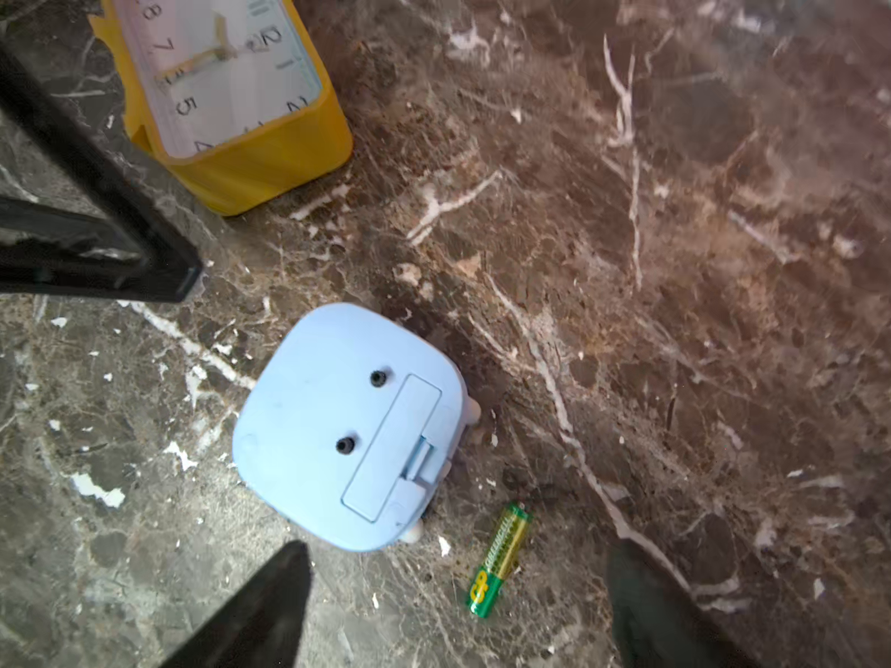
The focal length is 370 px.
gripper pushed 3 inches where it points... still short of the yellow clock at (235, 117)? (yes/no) Yes
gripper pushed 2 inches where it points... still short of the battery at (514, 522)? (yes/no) Yes
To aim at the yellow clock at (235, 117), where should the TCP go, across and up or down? 4.9 inches to the left; 3.9 inches up
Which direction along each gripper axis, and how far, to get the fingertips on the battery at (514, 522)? 1.1 inches to the right; 2.5 inches down; 2.4 inches forward
